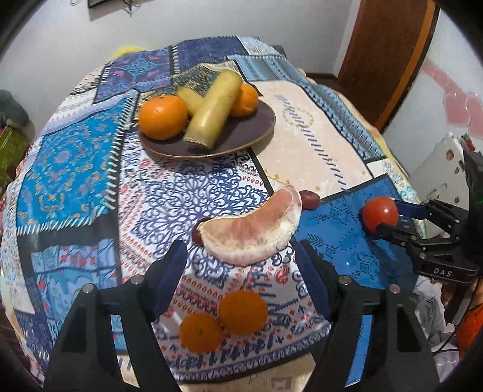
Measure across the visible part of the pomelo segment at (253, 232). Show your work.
True span ≈ 4.4 cm
Edge pixels: (245, 214), (265, 259)
Span in pixels = sqrt((265 - 245)^2 + (259 - 214)^2) = 49 px
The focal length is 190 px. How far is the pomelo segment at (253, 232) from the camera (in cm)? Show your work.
Depth = focal length * true span / span in pixels = 190 * 4.4 / 49 = 17.1 cm
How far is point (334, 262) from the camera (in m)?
0.161
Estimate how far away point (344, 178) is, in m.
0.223
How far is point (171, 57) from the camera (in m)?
0.399
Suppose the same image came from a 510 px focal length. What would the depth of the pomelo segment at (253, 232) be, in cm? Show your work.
Depth = focal length * true span / span in pixels = 510 * 4.4 / 49 = 45.8 cm
